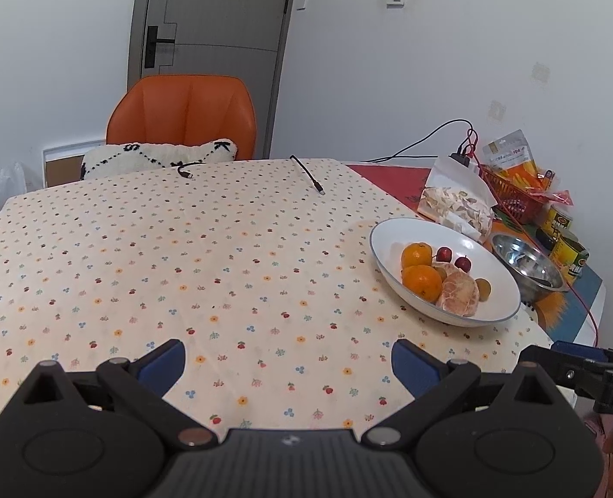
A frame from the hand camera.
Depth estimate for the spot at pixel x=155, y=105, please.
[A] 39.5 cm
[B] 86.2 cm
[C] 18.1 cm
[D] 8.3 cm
B
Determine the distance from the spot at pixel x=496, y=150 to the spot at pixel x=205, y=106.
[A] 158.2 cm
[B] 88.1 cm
B
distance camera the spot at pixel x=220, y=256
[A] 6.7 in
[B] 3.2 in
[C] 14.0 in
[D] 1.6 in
C
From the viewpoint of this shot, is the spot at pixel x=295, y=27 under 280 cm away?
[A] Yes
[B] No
A
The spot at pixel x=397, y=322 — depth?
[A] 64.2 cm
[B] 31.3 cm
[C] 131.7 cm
B
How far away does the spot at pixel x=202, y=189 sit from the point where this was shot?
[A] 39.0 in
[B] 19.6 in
B
